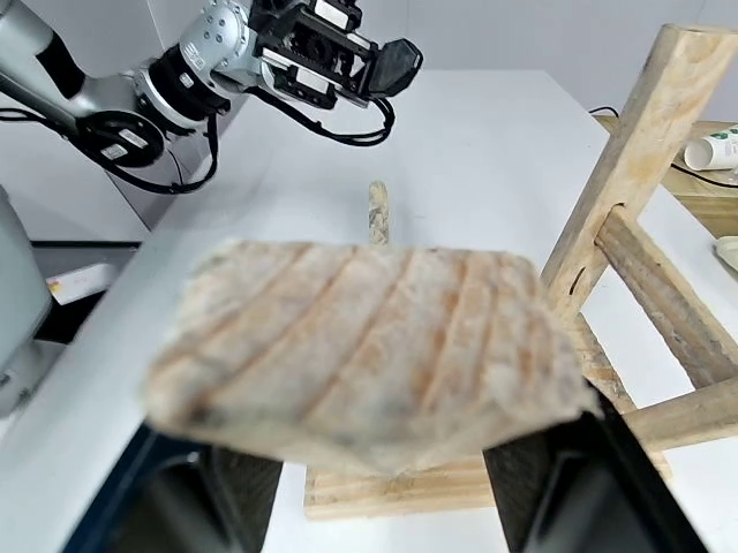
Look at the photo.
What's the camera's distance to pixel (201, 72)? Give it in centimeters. Around 30 cm.
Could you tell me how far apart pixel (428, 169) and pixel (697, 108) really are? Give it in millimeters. Roughly 397 mm in a straight line.
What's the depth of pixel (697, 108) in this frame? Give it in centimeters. The depth is 16 cm.
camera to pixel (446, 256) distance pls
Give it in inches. Depth: 3 in.
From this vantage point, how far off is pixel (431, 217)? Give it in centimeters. Somewhere near 45 cm.
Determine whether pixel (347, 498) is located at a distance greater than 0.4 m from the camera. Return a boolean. False
